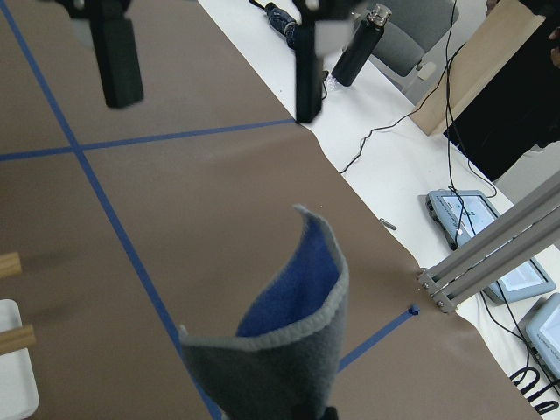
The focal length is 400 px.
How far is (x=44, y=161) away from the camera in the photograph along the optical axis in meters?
0.49

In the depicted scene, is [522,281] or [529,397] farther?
[522,281]

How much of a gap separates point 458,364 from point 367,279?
0.17 m

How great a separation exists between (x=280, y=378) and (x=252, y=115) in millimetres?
637

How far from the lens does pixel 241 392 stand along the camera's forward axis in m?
0.15

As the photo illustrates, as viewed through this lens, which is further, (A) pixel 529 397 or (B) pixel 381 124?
(B) pixel 381 124

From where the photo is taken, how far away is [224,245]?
0.53 metres

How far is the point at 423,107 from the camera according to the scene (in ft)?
4.00

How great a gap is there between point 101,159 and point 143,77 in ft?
0.69

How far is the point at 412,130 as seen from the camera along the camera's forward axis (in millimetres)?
1207

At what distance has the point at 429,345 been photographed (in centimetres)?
56.3

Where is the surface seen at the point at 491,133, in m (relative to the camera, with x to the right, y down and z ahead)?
(0.727, -0.261, 1.398)

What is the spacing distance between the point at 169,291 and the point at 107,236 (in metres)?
0.10

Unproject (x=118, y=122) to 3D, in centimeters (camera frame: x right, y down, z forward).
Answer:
(-23.5, -12.4, 58.4)

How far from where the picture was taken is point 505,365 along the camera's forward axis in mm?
737

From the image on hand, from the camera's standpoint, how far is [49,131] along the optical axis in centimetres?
52.3

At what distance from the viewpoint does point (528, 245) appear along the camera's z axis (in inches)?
19.73

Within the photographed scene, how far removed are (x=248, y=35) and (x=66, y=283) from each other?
941 mm

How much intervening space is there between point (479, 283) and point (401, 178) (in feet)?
1.59

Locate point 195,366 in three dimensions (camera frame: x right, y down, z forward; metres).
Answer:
(-0.033, 0.060, 0.155)

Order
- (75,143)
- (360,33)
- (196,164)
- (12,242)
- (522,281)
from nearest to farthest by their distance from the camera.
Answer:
1. (12,242)
2. (75,143)
3. (196,164)
4. (522,281)
5. (360,33)

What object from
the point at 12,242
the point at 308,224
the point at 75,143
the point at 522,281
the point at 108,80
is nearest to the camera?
the point at 308,224

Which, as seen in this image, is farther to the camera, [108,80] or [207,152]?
[207,152]
